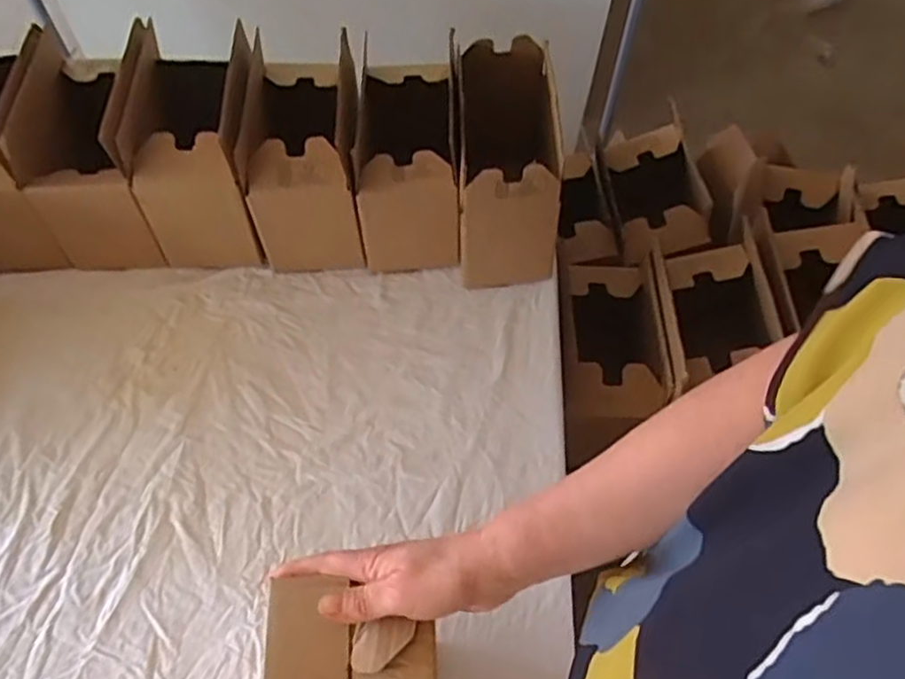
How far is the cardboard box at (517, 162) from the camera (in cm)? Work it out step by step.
Edges: (515, 37), (517, 285)
Physical span ~ 27.8 cm
Span in the image = sqrt((517 - 515)**2 + (285 - 37)**2) = 248 px
Focal length ~ 710 px
Distance = focal length * physical span / span in the image = 710 * 27.8 / 248 = 79.6 cm
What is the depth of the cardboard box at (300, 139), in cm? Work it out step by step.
Edges: (259, 39), (271, 268)
Physical span ~ 26.0 cm
Span in the image = sqrt((271 - 259)**2 + (268 - 39)**2) = 229 px
Distance = focal length * physical span / span in the image = 710 * 26.0 / 229 = 80.6 cm
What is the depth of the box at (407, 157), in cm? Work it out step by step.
Edges: (366, 41), (371, 271)
Physical span ~ 26.4 cm
Span in the image = sqrt((371 - 366)**2 + (271 - 41)**2) = 230 px
Distance = focal length * physical span / span in the image = 710 * 26.4 / 230 = 81.5 cm
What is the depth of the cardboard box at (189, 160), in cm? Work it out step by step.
Edges: (151, 29), (165, 259)
Physical span ~ 25.9 cm
Span in the image = sqrt((165 - 151)**2 + (259 - 29)**2) = 230 px
Distance = focal length * physical span / span in the image = 710 * 25.9 / 230 = 80.0 cm
